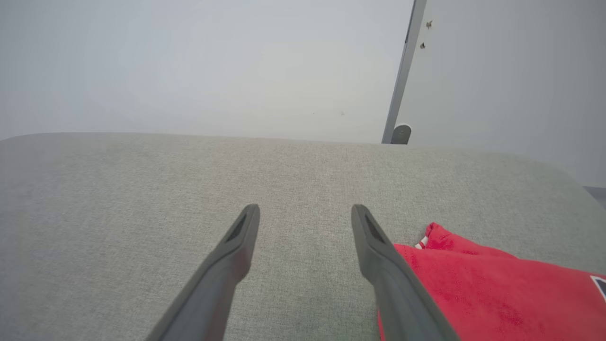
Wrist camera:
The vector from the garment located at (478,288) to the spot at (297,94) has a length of 45.5cm.
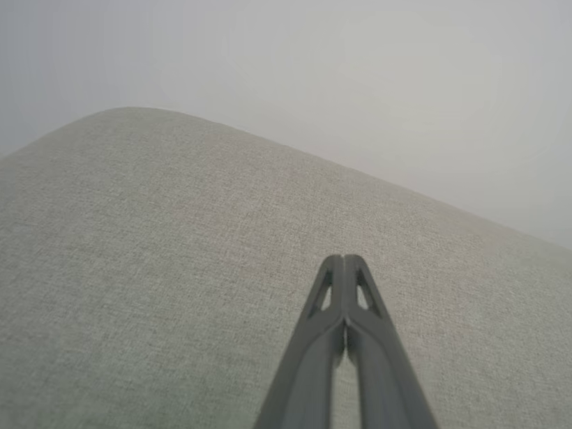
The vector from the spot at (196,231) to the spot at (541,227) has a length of 69.5cm.
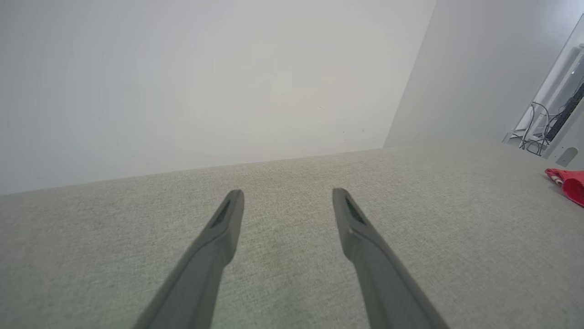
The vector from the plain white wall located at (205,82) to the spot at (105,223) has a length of 27.5cm.
